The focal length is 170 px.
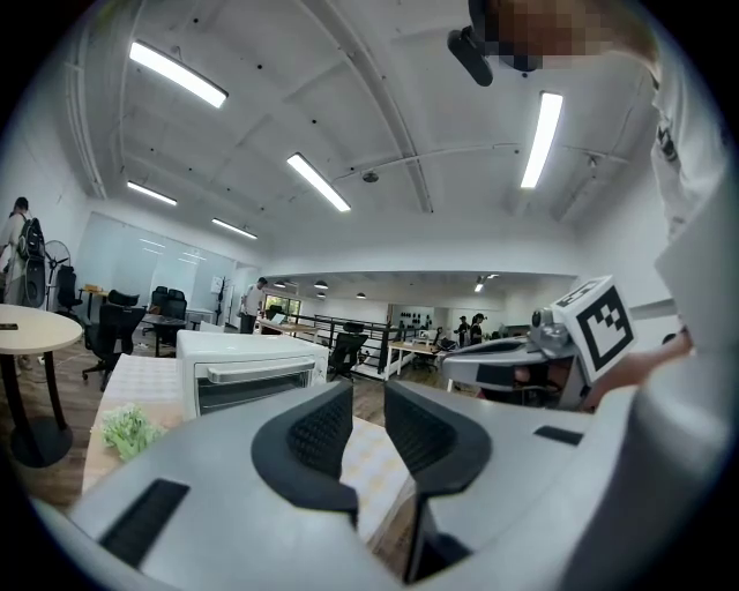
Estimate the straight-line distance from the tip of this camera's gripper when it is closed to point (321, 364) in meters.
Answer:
0.51

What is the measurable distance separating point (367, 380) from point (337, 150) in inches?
159.96

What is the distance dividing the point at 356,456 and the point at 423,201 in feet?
11.95

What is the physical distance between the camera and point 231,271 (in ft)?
14.59

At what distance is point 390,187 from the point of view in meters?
2.94

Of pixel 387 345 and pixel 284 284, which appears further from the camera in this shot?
pixel 284 284

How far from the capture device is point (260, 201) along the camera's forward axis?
3.69 m

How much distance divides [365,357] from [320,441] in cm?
392.3

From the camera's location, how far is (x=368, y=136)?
1985 mm

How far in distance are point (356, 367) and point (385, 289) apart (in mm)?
2460

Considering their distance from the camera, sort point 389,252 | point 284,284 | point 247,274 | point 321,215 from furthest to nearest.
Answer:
point 284,284 → point 247,274 → point 321,215 → point 389,252

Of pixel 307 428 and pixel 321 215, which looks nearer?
pixel 307 428

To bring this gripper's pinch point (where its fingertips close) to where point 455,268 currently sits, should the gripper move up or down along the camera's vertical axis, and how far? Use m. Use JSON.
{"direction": "up", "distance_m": 0.578}

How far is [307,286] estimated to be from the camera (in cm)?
556.5

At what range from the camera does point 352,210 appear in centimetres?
380.6

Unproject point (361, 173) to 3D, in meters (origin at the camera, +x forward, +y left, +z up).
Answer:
(2.034, 0.087, 1.637)

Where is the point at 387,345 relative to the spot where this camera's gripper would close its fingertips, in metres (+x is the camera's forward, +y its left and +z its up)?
(3.363, -0.376, -0.943)

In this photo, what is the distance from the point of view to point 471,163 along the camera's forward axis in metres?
2.01

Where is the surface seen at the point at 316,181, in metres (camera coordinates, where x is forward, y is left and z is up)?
(2.041, 0.689, 1.545)

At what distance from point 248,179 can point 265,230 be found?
2.29 meters

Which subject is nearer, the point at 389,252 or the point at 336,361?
the point at 336,361

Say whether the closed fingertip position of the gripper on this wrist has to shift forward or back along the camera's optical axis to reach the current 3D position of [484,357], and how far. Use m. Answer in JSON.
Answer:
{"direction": "forward", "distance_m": 0.037}

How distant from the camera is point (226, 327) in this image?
4.33m

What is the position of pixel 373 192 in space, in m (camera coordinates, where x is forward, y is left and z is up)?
(3.137, -0.098, 2.069)

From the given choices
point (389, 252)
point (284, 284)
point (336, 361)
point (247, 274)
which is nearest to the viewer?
point (336, 361)

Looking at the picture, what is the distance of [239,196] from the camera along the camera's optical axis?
3.44m

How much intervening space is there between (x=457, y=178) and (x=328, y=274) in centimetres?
342.4
